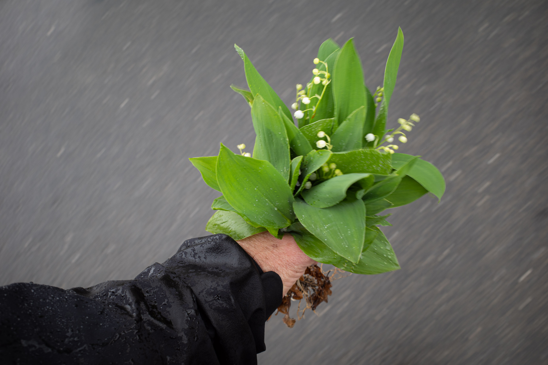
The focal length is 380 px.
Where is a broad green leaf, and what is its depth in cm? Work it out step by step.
Pixel: (389, 82)
Endpoints: (377, 135), (400, 28)
Apparent span = √((400 - 377)² + (135 - 28)²) = 109 px
Actual span ≈ 10.8 cm
Depth = focal length × actual span / apparent span = 380 × 10.8 / 109 = 37.7 cm
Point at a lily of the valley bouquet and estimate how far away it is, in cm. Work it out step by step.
Pixel: (321, 165)
Endpoints: (238, 239), (403, 35)
Apparent span = √((403 - 238)² + (239 - 35)²) = 262 px
Actual span ≈ 26.6 cm
Depth = focal length × actual span / apparent span = 380 × 26.6 / 262 = 38.6 cm
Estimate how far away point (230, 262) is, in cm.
41.1
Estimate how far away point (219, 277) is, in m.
0.39
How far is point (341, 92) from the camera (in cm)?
38.9
